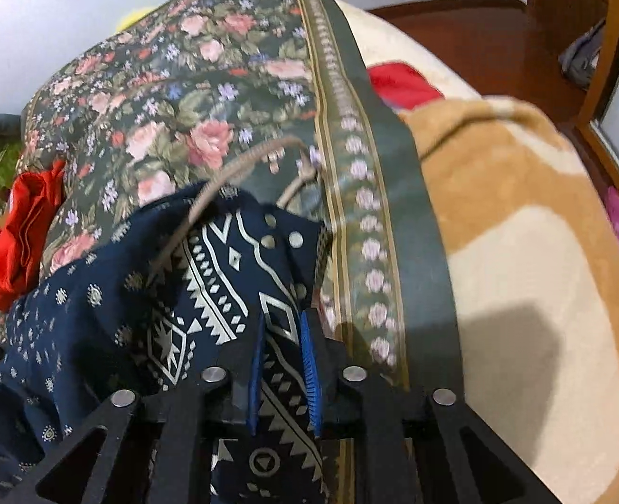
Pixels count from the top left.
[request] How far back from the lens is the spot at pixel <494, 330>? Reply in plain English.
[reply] 118 millimetres from the camera.
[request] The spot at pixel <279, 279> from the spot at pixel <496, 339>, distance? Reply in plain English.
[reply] They're about 110 millimetres apart.
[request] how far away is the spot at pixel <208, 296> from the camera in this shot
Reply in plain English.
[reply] About 128 millimetres.
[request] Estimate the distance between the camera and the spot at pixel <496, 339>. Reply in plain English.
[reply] Depth: 117 millimetres.
